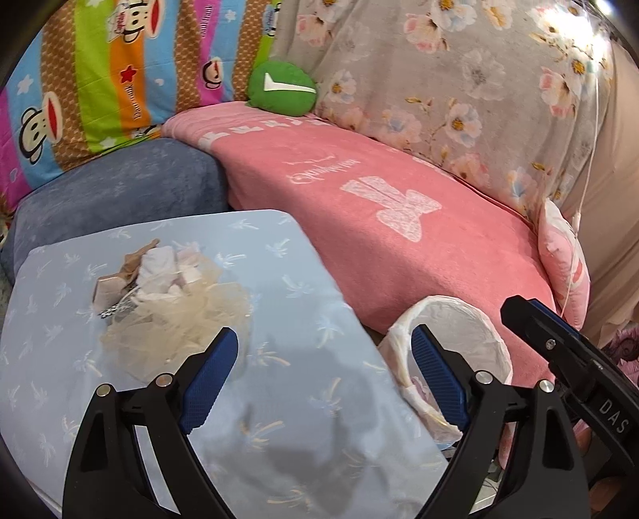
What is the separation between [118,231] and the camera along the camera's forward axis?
1.144 feet

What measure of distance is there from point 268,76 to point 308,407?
49.97 inches

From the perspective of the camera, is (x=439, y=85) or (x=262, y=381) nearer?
(x=262, y=381)

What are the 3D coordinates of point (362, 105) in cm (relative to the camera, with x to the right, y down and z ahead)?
(17.0, -71.3, 95.4)

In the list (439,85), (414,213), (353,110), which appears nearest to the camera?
(414,213)

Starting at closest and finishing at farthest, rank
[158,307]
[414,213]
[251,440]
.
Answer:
1. [251,440]
2. [158,307]
3. [414,213]

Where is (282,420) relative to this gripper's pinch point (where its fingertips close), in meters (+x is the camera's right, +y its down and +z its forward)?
(-0.046, 0.140, 0.094)

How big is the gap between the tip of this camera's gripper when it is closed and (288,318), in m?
0.208

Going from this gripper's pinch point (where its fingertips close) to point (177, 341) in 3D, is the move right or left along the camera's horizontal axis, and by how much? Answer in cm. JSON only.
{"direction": "left", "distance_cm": 15.4}

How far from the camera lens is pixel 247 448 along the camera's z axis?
19.1 centimetres

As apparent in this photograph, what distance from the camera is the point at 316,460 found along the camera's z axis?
19.7cm

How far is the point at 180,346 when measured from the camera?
213 mm

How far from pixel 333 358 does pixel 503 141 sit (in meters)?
0.968

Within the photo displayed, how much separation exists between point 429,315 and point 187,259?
1.378 ft

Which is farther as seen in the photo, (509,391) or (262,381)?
(262,381)

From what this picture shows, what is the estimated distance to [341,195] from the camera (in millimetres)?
516

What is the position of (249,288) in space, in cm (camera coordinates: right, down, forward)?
(-11.1, 4.1, 34.6)

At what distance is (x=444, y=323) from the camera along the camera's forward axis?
1.439ft

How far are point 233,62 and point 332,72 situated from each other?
46.6 centimetres

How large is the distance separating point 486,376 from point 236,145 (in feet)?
2.444

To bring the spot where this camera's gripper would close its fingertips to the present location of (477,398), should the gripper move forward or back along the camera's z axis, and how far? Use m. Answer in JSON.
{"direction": "back", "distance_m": 0.066}

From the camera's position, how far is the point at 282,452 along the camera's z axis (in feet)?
0.648

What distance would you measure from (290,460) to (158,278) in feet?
0.869

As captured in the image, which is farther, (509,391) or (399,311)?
(399,311)

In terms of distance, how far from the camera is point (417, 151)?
94.4 centimetres

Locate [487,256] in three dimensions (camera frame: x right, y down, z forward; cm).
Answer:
(40.5, -1.1, 51.6)

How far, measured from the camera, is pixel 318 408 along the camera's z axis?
24.5 centimetres
